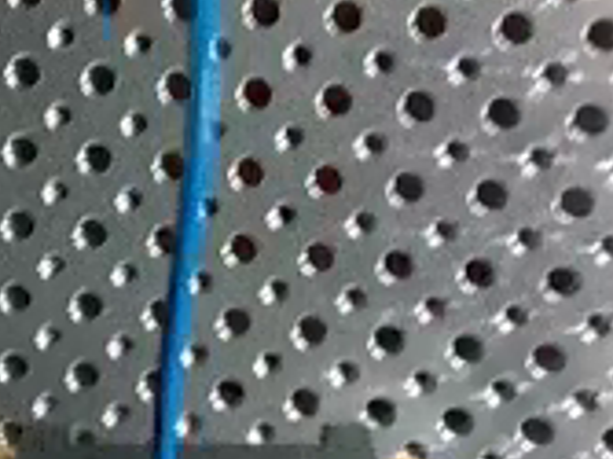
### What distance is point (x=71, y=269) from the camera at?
11.5in.

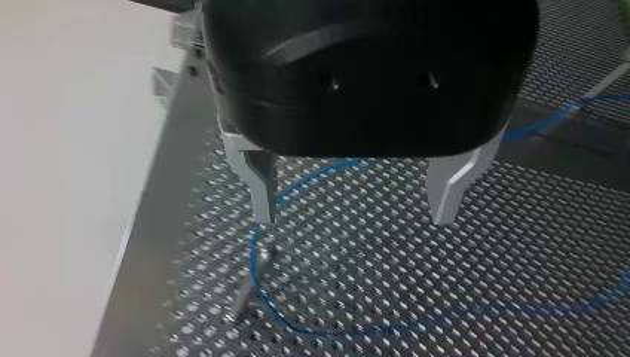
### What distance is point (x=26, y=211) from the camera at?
17.4in.

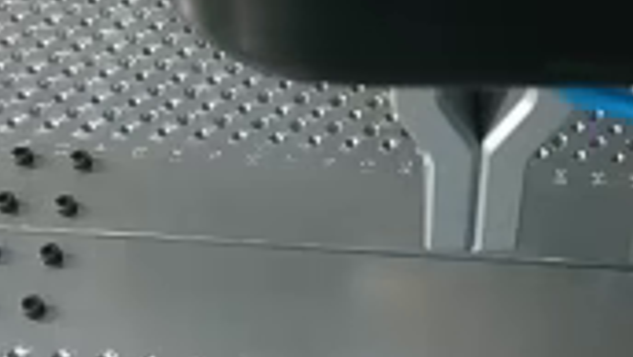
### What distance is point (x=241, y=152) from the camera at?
23.1in.

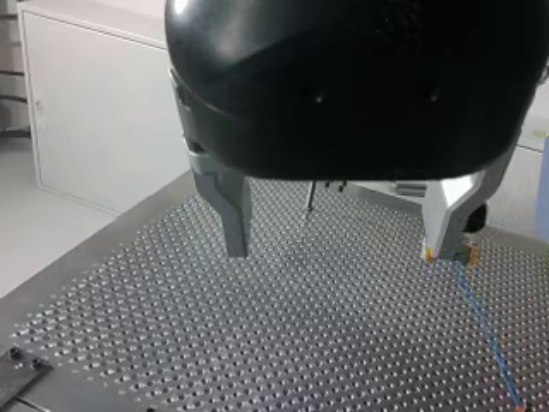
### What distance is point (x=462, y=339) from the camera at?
28.2in.

